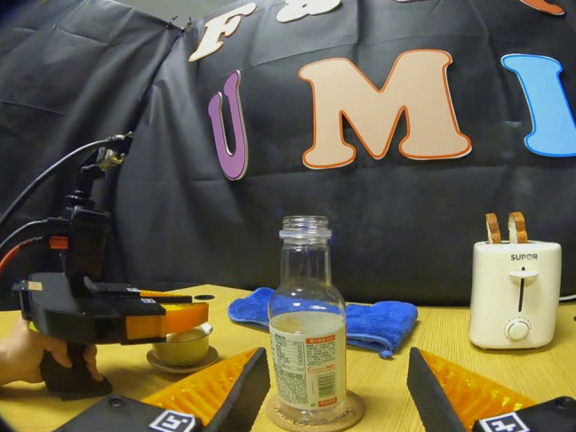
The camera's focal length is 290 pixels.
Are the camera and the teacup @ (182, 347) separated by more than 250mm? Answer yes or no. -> yes
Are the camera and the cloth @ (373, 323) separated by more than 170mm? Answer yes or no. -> yes
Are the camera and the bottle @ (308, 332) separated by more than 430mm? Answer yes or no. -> no
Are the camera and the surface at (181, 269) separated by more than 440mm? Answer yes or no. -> yes
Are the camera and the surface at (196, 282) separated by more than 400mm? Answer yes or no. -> yes
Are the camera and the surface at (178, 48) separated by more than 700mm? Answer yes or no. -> yes
